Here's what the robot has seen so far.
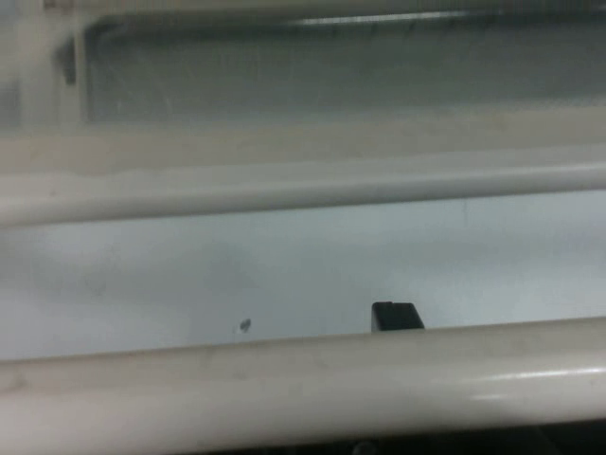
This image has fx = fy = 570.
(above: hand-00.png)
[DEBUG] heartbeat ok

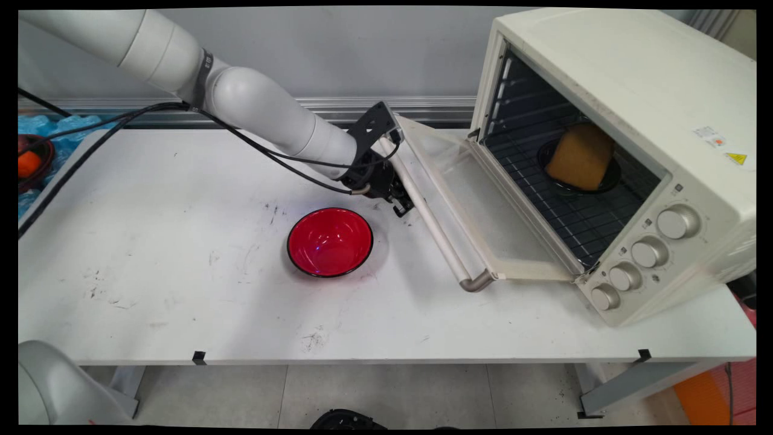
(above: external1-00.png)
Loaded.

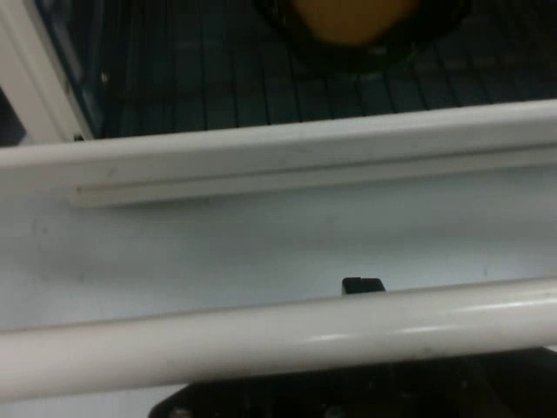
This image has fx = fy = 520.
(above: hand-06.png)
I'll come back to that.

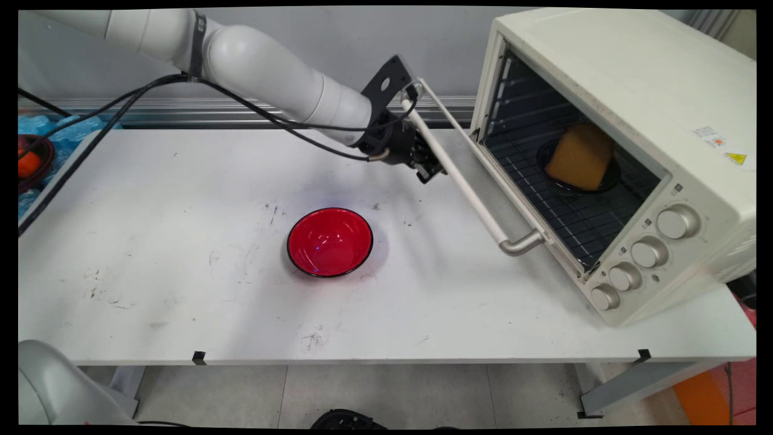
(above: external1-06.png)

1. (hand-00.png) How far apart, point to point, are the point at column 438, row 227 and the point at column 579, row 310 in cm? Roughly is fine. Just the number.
8
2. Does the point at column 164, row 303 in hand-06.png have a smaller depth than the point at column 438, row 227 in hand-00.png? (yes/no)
no
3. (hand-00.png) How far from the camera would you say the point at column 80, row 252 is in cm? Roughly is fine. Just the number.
29
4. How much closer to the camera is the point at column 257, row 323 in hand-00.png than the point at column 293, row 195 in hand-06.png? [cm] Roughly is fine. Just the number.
12
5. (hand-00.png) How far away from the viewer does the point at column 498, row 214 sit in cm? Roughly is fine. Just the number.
29
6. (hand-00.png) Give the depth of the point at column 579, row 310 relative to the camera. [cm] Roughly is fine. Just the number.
27
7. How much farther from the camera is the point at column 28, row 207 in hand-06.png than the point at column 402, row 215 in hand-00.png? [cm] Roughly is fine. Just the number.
11
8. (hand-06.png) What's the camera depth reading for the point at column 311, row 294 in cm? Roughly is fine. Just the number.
35
